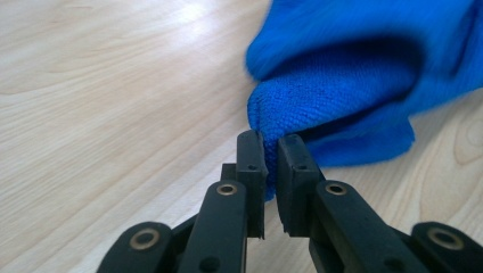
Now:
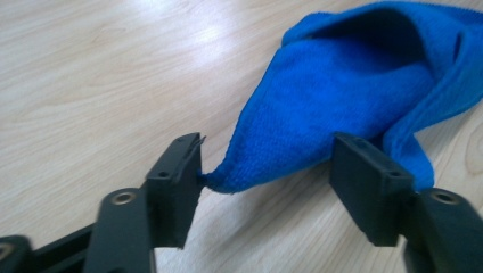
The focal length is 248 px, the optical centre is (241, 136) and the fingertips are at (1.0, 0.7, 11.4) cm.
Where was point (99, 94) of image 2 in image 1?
[62, 82]
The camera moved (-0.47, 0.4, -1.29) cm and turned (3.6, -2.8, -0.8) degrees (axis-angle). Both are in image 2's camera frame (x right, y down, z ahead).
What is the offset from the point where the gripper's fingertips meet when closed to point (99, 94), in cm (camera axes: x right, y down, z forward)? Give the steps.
Same point in image 1: (62, 82)
Lens distortion: small
Without the rotation = (62, 82) rotated by (-3.6, 2.8, 0.8) degrees = (82, 97)
Parallax in x = 82 - 99 = -17 px
Pixels from centre = 82 - 241 = -159 px
Depth = (focal length × move right - pixels from centre × move ahead) / parallax = (248 × (-0.47) - (-159) × (-1.29)) / (-17) = (-116.56 - 205.11) / (-17) = -321.67 / (-17) = 18.9 cm
Right of the camera = (x - centre x) × depth / focal length = (99 - 241) × 18.9 / 248 = -10.8 cm
Down from the camera = (y - centre y) × depth / focal length = (94 - 136) × 18.9 / 248 = -3.2 cm
From the fingertips = (right, down, depth) - fingertips = (-10.8, -3.2, 18.9) - (1.0, 0.7, 11.4) = (-11.8, -3.9, 7.5) cm
Would closing now pinch that exact spot? no
